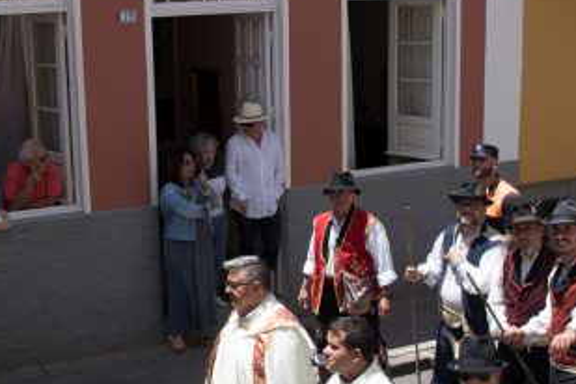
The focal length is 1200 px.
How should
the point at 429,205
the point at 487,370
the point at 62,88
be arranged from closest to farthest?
1. the point at 487,370
2. the point at 62,88
3. the point at 429,205

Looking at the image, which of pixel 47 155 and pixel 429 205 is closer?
pixel 47 155

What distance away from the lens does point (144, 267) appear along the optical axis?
412 inches

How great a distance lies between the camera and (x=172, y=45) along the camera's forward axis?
14281 millimetres

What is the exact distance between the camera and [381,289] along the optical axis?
8737 mm

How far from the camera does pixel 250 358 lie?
19.1ft

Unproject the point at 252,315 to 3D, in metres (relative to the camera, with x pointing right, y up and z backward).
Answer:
(-0.18, -0.61, -5.96)

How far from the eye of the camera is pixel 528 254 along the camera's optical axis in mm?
7518

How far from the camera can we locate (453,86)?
1240 centimetres

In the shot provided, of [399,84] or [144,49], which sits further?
[399,84]

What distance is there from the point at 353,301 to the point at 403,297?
4.04 m

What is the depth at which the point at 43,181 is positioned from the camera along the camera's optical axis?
10181 millimetres

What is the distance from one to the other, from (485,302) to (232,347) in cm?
227

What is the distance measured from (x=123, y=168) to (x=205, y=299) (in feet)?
4.43

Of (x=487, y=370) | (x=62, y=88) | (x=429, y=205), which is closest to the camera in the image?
(x=487, y=370)

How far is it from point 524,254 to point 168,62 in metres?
7.63

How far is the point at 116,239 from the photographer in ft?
33.8

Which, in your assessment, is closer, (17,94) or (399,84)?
(17,94)

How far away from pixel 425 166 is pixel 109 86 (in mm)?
3674

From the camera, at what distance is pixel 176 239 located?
10327 millimetres

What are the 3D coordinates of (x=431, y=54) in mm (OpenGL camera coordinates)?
(1443, 1385, -12606)

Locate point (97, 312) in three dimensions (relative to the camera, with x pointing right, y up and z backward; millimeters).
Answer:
(-1639, -1036, -10267)

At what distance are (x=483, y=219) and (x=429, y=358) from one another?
2.91m
